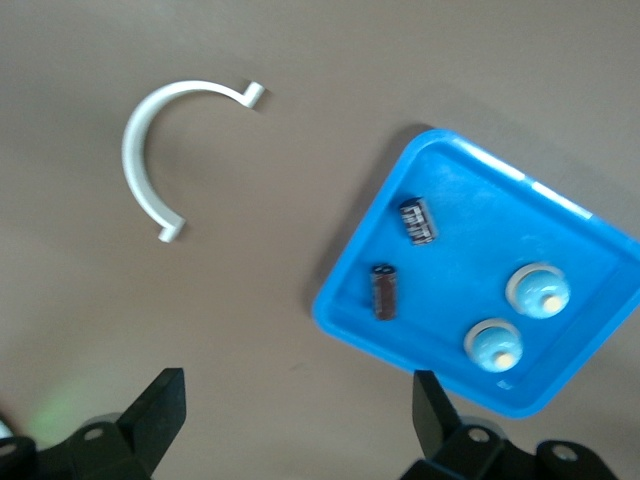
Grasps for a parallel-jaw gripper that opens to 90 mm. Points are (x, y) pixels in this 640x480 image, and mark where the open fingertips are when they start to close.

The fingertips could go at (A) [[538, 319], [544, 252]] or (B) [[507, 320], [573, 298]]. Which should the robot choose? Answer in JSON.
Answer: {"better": "A", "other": "slips"}

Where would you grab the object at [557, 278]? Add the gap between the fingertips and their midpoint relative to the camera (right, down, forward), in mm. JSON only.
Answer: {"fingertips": [[501, 300], [569, 277]], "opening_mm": 81, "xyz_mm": [252, 53, 457]}

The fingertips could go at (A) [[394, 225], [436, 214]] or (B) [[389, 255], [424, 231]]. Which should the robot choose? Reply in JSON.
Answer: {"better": "A", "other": "finger_hits_object"}

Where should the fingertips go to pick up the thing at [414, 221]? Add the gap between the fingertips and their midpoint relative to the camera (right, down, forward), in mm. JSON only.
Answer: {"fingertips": [[394, 228], [435, 209]], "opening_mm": 50, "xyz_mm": [102, -29, 433]}

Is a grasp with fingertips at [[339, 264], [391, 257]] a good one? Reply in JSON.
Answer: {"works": false, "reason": "blocked"}

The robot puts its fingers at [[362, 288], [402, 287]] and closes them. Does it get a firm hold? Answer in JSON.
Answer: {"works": true}

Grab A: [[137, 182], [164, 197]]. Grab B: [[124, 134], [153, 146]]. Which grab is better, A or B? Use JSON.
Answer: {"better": "B", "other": "finger_hits_object"}

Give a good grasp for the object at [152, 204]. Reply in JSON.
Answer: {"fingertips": [[130, 110], [160, 130]]}

